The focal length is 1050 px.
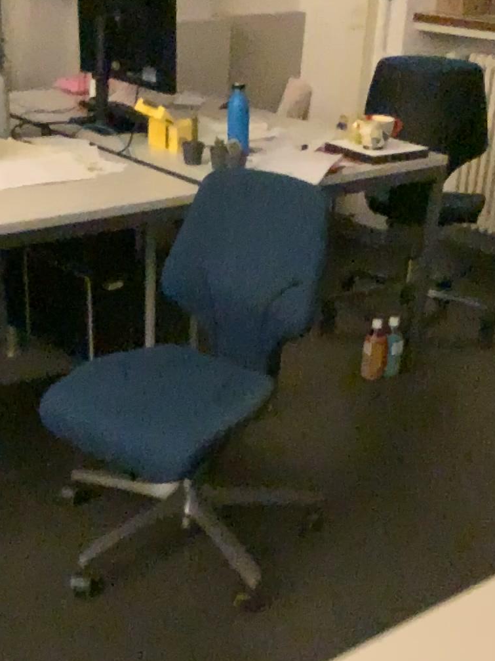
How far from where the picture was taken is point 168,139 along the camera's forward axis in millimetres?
3256

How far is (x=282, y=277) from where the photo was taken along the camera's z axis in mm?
2411

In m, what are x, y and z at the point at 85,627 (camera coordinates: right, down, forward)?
(-0.35, 0.64, 2.22)

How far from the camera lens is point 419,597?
2385 millimetres

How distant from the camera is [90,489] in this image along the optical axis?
2731 mm

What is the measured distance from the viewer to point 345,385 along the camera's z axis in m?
3.45

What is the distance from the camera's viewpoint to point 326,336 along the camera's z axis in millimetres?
3847

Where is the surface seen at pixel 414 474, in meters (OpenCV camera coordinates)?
(0.46, 0.40, 2.93)

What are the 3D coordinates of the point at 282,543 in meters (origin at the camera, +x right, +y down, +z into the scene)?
(0.08, 0.52, 2.56)

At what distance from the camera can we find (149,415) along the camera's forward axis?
2.24 m

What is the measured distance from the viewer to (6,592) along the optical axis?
2.31m

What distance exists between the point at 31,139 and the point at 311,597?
180 centimetres

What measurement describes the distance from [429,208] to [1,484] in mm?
1627

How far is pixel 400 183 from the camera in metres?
3.46

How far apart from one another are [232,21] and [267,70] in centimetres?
27
